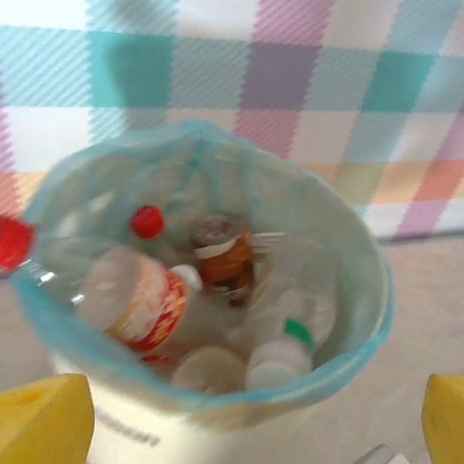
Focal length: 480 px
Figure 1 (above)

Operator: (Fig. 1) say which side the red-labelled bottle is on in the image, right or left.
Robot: left
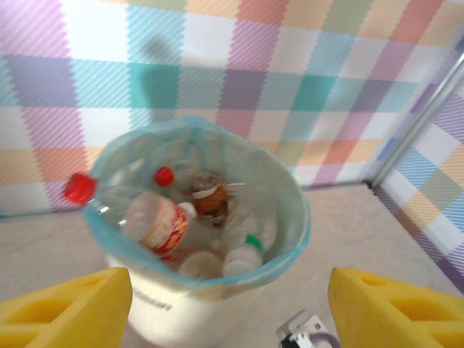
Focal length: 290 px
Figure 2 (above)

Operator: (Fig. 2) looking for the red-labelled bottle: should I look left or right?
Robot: left
